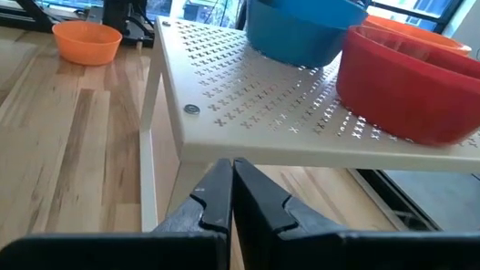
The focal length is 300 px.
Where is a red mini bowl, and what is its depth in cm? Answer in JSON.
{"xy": [412, 86], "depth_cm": 17.9}
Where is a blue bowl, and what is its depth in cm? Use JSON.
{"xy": [301, 42], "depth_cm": 25.8}
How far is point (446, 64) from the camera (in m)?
0.246
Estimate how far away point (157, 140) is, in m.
0.391
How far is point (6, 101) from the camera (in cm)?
38.4
